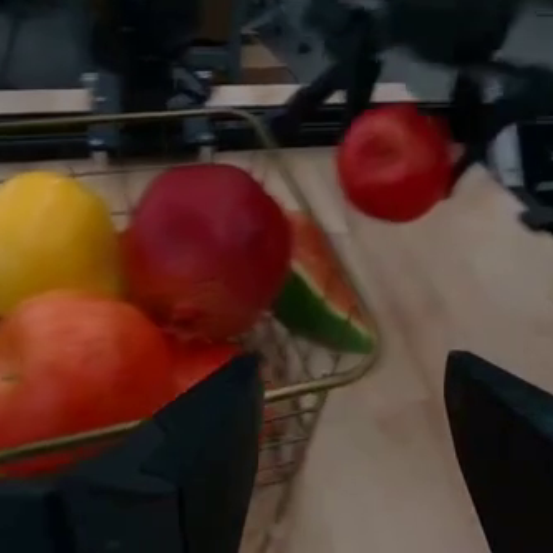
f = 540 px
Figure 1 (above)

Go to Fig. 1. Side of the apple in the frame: right.
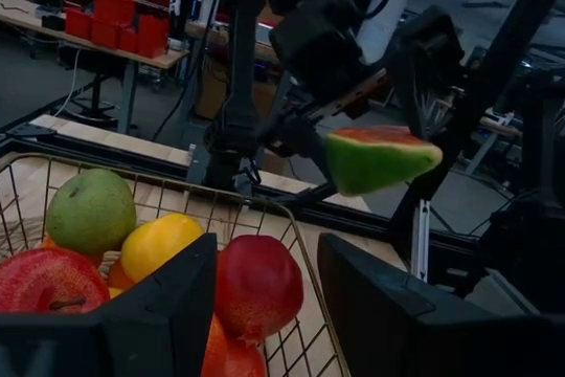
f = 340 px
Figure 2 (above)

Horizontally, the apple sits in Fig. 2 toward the left.
